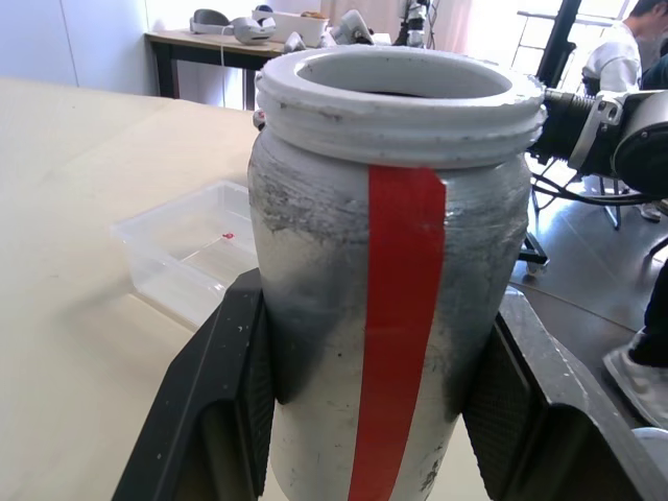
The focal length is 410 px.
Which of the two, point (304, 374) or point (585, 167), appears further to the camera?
point (585, 167)

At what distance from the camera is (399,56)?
0.074 meters

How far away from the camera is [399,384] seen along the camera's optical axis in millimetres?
66

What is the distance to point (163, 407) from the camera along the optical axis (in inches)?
2.33

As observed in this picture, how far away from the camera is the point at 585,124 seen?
306mm

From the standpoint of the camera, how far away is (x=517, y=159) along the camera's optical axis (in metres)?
0.061

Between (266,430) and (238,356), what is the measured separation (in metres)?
0.020

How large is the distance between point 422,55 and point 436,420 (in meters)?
0.066

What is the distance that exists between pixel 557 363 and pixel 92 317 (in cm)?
27.0

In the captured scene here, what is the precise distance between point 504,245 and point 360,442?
0.043m

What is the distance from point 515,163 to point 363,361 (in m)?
0.038

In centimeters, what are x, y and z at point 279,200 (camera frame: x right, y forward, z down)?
(-0.8, 6.1, -0.8)

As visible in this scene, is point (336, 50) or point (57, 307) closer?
point (336, 50)

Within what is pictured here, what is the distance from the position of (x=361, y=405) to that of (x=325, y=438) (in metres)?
0.013

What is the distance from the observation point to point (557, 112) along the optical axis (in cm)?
30.9

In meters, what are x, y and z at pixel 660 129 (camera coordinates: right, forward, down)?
(0.219, 0.272, -0.083)

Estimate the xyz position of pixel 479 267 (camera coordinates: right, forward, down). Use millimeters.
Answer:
(21, 59, 2)

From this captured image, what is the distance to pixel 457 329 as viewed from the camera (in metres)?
0.063

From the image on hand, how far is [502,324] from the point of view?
0.230 feet

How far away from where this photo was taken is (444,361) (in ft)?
0.216

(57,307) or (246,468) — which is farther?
(57,307)
